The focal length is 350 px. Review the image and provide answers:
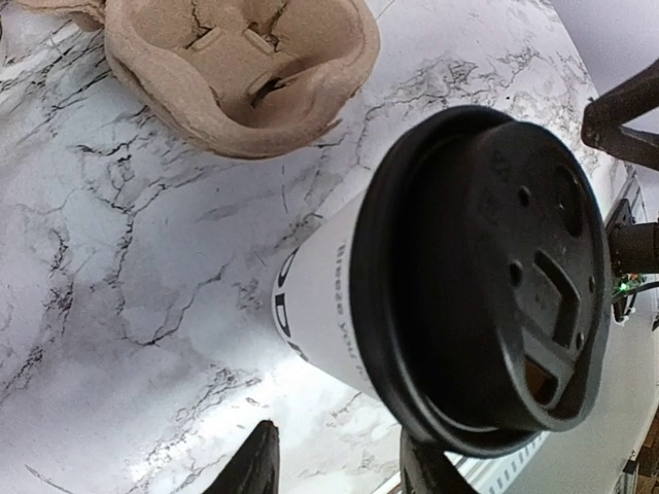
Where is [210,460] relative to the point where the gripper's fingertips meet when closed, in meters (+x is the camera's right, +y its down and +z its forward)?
(-0.064, 0.050, 0.053)

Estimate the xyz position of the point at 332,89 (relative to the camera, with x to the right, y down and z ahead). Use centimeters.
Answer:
(-0.1, -6.3, 12.3)

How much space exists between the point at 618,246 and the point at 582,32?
340 mm

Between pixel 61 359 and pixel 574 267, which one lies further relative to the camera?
pixel 61 359

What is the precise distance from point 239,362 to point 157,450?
0.207ft

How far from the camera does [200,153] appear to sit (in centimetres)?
15.4

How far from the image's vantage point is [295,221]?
0.173 m

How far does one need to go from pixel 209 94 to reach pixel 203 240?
70 mm

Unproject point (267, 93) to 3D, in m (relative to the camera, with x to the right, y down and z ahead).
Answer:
(-0.033, -0.077, 0.152)

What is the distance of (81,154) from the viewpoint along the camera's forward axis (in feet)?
0.423

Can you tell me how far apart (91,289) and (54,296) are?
0.78 inches

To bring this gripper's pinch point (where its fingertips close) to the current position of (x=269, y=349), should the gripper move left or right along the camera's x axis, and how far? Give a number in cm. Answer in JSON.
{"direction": "left", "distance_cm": 3.3}

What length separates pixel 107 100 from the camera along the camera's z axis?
0.134 meters

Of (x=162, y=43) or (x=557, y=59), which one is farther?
(x=557, y=59)

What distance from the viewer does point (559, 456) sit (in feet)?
0.928

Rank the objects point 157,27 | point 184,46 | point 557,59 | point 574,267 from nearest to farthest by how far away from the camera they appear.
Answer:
point 574,267, point 157,27, point 184,46, point 557,59

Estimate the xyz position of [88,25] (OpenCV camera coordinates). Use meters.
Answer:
(-0.133, -0.123, 0.126)

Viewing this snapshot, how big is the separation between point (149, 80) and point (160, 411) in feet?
0.460

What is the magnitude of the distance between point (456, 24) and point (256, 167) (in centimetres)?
22.3

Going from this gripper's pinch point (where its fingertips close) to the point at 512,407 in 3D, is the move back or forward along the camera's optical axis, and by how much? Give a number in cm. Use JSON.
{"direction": "back", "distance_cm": 3.9}

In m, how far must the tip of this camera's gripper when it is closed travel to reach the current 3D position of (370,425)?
0.104

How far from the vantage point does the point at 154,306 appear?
14.2cm

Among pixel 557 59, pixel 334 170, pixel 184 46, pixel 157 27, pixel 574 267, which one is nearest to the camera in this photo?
pixel 574 267

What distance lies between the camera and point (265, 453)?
7.7cm

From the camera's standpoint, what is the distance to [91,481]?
118 millimetres

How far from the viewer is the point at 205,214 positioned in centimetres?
15.4

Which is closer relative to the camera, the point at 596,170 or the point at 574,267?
the point at 574,267
